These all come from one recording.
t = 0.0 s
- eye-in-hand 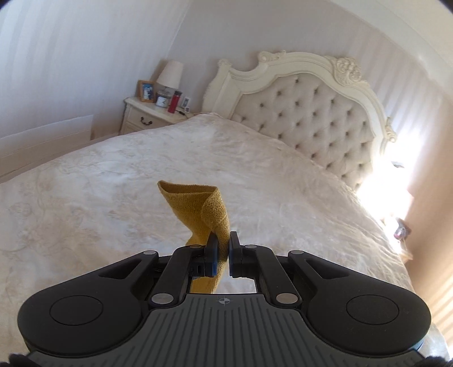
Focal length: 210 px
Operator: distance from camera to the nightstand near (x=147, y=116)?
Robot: The depth is 1.56 m.
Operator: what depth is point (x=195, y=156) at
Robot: It's roughly 0.96 m from the lens.
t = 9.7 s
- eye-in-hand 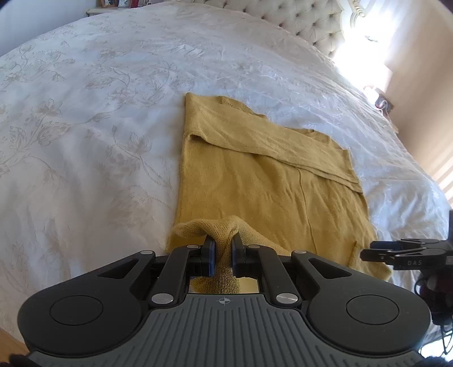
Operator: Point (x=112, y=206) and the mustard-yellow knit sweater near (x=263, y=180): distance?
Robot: It comes to 0.22 m.
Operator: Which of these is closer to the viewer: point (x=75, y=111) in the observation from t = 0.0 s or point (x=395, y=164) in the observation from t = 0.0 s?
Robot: Pretty sure it's point (x=75, y=111) in the observation from t = 0.0 s.
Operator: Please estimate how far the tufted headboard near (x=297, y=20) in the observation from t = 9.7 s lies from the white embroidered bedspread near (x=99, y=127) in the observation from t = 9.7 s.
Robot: Somewhere around 1.77 m.
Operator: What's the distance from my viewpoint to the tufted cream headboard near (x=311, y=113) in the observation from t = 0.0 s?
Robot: Maybe 1.48 m.
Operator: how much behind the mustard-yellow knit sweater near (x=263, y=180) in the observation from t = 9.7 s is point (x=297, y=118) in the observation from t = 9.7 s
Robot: That's about 0.18 m.
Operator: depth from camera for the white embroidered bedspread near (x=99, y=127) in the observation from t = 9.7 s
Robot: I'd estimate 0.28 m.
